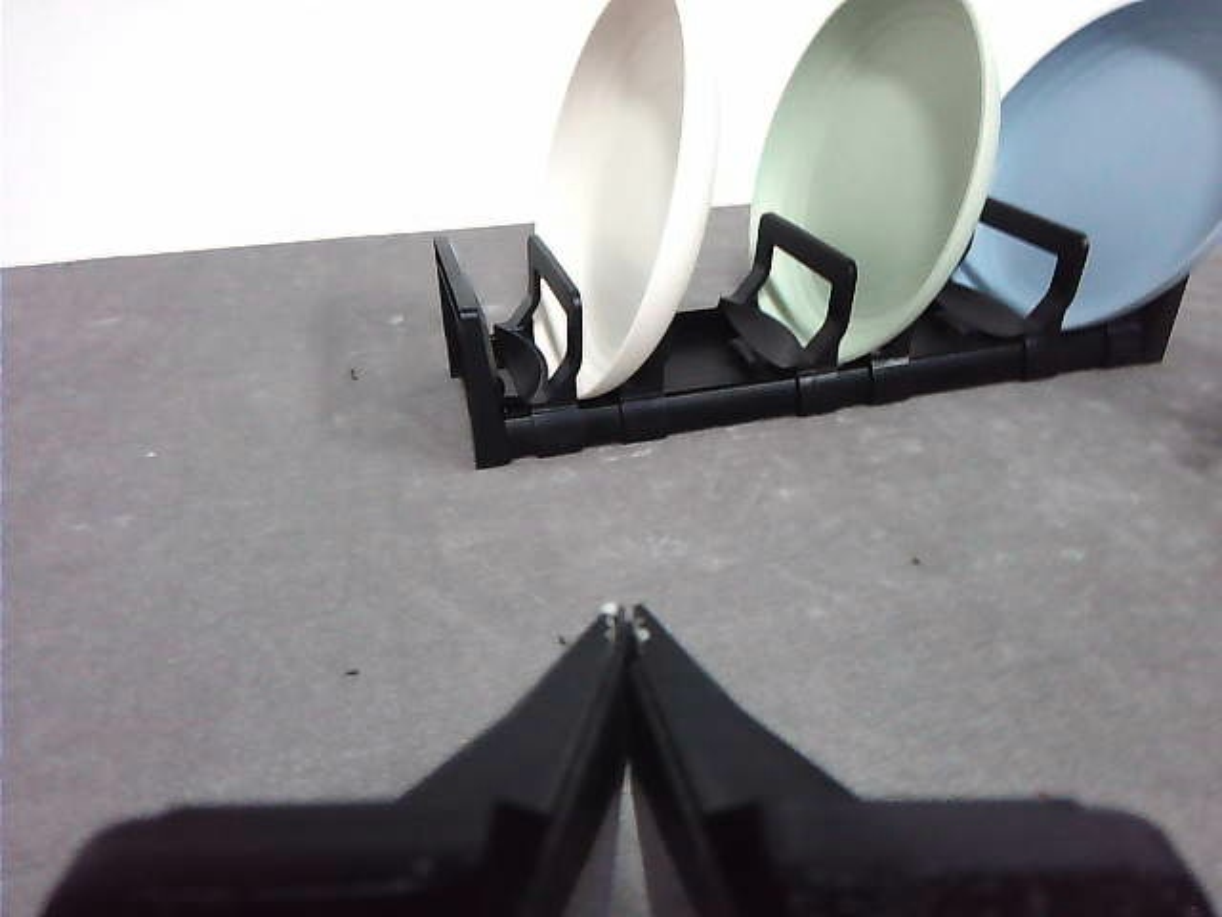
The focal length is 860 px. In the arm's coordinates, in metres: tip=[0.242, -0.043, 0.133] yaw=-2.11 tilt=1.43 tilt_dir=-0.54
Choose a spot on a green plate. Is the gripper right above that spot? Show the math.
Green plate: at (875, 176)
Where the gripper would land: below the picture
Gap right in the picture ~ 0.139 m
Gap up in the picture ~ 0.407 m
Picture right, in the arm's axes = (cos(yaw), sin(yaw)) = (cos(-2.11), sin(-2.11)) = (-0.513, -0.858)
Picture up, in the arm's axes = (-sin(yaw), cos(yaw)) = (0.858, -0.513)
Move = gap right * picture right + gap up * picture up = 0.139 * (-0.513, -0.858) + 0.407 * (0.858, -0.513) = (0.278, -0.328) m
Target = tip + move = (0.242, -0.043) + (0.278, -0.328) = (0.520, -0.371) m
Distance to move = sqrt(0.278**2 + (-0.328)**2) = 0.430 m
Lined up (within 0.02 m)? 0.430 >= 0.02, so no
